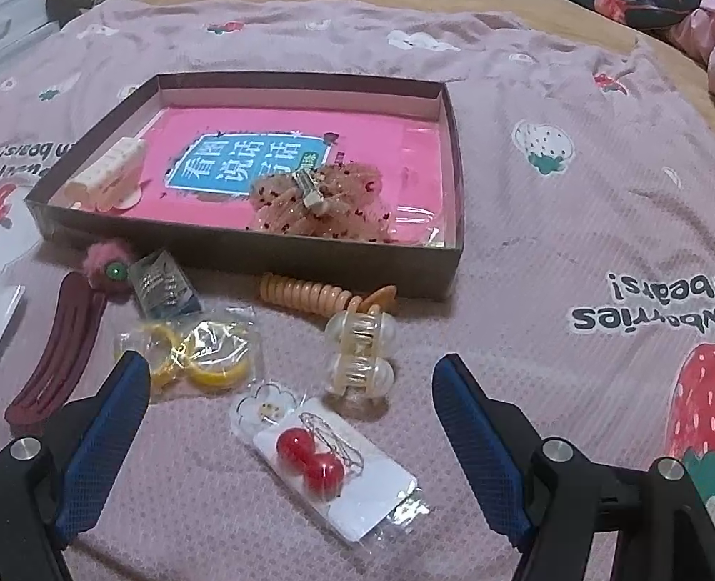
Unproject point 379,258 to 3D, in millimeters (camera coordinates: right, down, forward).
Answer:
(12, -17, 237)

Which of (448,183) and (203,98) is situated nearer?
(448,183)

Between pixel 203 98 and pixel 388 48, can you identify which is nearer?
pixel 203 98

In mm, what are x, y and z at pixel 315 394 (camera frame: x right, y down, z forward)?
(-20, 53, 218)

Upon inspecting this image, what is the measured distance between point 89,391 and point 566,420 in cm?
25.2

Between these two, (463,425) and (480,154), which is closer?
(463,425)

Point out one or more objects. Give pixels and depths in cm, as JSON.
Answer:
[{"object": "red-ball card", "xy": [331, 464], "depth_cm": 17.3}, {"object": "box", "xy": [438, 271], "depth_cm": 24.1}]

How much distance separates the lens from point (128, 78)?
1.469 feet

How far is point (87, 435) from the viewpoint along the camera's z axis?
0.242 ft

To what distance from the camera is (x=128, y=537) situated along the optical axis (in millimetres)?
154

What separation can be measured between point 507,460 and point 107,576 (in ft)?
0.599

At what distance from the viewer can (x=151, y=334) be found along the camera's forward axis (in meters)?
0.225

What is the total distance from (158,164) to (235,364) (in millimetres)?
220

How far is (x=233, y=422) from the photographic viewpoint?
0.204 metres

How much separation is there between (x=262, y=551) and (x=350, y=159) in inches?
11.33

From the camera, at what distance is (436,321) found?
0.248 m

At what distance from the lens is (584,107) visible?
39.4 centimetres

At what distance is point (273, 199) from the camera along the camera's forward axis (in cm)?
28.1
